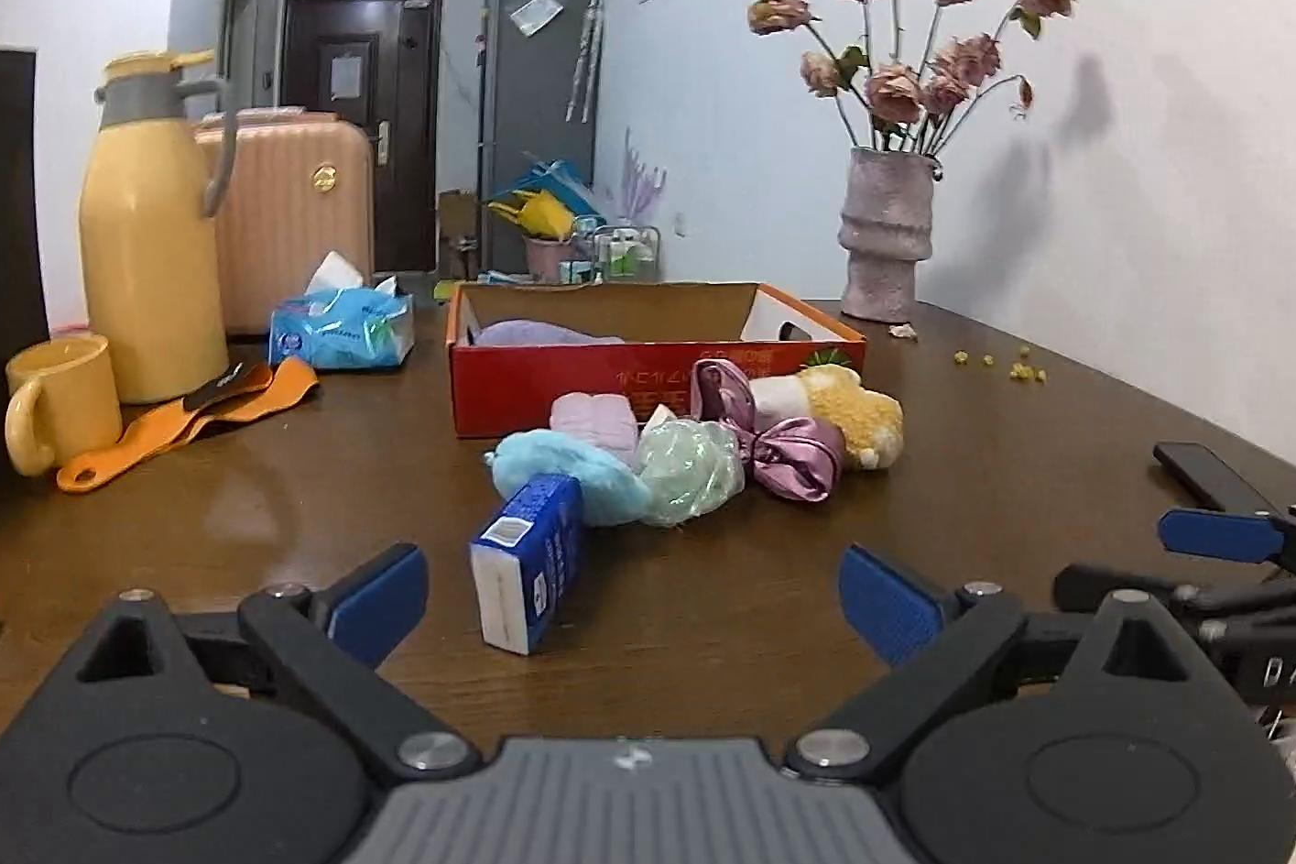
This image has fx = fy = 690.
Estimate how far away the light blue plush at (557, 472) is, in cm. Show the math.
True size ≈ 8.7 cm
Edge pixels: (492, 451), (650, 502)
Size in the image = √((650 - 492)² + (502 - 451)²) = 166 px
Depth = focal length × true size / size in the image = 690 × 8.7 / 166 = 36.2 cm
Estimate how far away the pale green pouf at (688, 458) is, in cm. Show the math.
True size ≈ 5.6 cm
Edge pixels: (682, 419), (697, 516)
Size in the image = √((697 - 682)² + (516 - 419)²) = 98 px
Depth = focal length × true size / size in the image = 690 × 5.6 / 98 = 39.4 cm
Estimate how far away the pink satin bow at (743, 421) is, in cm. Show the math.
True size ≈ 11.2 cm
Edge pixels: (691, 390), (837, 479)
Size in the image = √((837 - 691)² + (479 - 390)²) = 171 px
Depth = focal length × true size / size in the image = 690 × 11.2 / 171 = 45.2 cm
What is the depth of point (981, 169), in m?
0.949
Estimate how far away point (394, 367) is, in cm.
62.3
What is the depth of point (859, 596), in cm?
13.0
